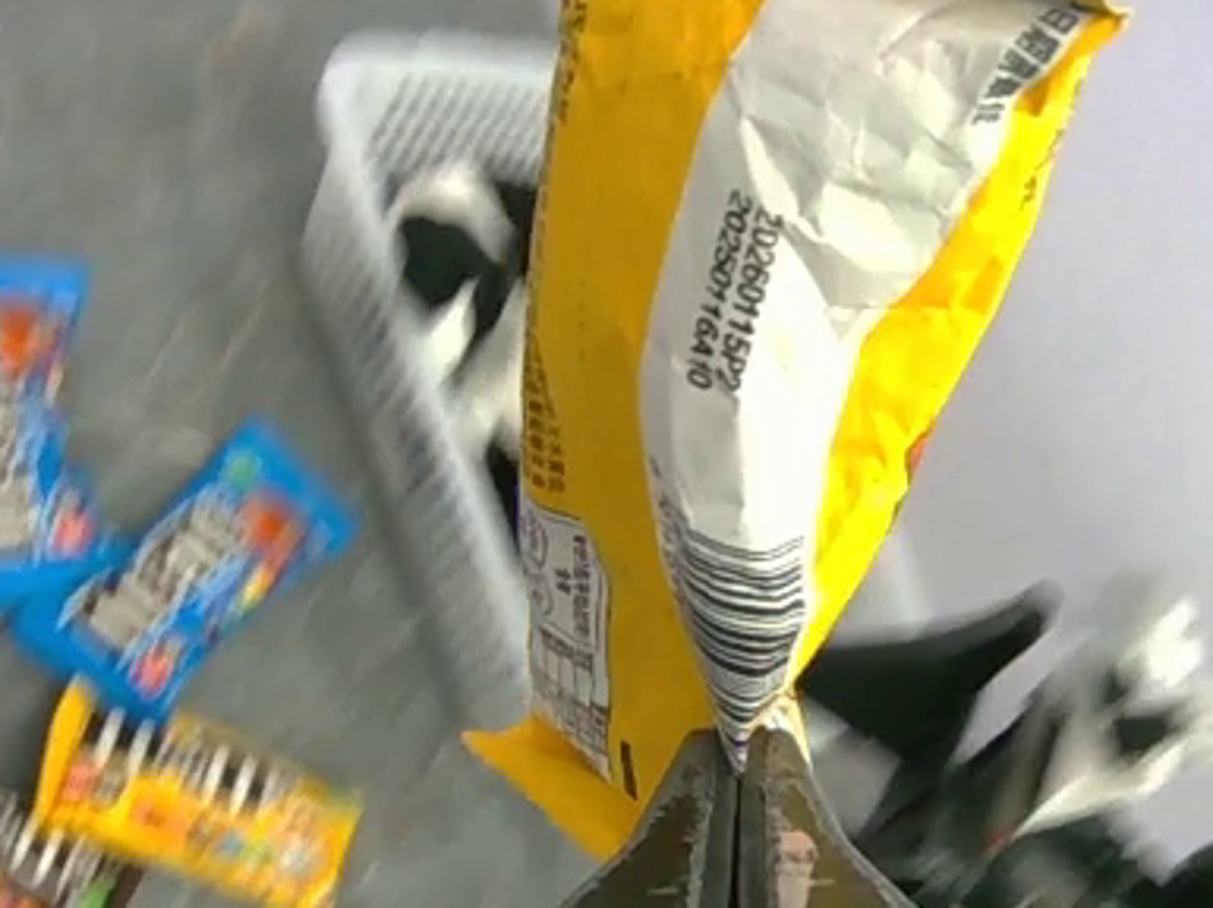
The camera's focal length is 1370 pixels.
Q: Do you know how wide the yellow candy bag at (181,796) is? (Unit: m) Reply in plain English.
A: The breadth of the yellow candy bag at (181,796) is about 0.056 m.
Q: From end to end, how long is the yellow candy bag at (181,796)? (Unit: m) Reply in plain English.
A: End to end, the yellow candy bag at (181,796) spans about 0.116 m.
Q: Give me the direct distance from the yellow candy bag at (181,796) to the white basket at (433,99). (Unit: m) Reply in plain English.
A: As the crow flies, the yellow candy bag at (181,796) to the white basket at (433,99) is 0.325 m.
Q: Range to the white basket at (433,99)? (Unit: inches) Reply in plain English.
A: The white basket at (433,99) is at a depth of 24.3 in.
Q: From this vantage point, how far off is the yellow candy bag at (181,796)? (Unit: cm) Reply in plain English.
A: The distance between the lens and the yellow candy bag at (181,796) is 50.5 cm.
